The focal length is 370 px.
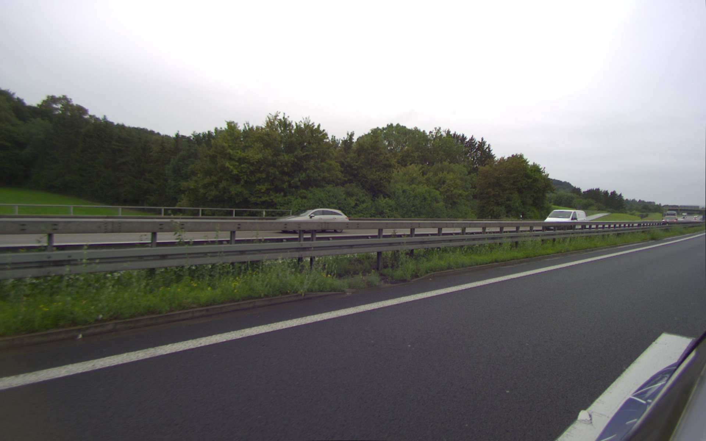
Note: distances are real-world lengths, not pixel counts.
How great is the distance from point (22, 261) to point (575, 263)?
45.4 feet

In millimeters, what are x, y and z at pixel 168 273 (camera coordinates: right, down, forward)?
(-3229, 992, 6554)

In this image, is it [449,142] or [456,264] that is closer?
[456,264]

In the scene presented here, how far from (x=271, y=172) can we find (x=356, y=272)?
20.9 meters

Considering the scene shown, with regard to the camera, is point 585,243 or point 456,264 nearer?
point 456,264

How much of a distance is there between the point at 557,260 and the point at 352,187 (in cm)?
2138

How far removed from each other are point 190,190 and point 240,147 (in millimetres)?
5351

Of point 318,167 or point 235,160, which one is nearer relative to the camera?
point 235,160

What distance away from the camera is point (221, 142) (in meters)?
28.0

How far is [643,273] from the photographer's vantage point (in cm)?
995

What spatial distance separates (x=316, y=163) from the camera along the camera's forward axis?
30.6 m

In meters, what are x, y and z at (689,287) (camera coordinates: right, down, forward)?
(7.55, 1.51, 8.08)

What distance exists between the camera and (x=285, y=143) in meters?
30.0

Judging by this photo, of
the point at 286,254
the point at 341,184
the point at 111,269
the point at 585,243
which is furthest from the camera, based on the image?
the point at 341,184

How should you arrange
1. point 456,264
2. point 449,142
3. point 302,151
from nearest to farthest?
point 456,264 < point 302,151 < point 449,142

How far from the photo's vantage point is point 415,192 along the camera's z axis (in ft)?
122

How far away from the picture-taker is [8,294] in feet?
15.7

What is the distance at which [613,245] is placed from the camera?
64.6 feet

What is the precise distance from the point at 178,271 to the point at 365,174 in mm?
29181

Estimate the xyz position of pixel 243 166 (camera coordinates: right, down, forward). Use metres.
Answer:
(-8.12, -3.69, 28.20)

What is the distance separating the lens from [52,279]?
4.95 m

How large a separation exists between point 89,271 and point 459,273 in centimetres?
826

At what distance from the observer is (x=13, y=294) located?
449cm
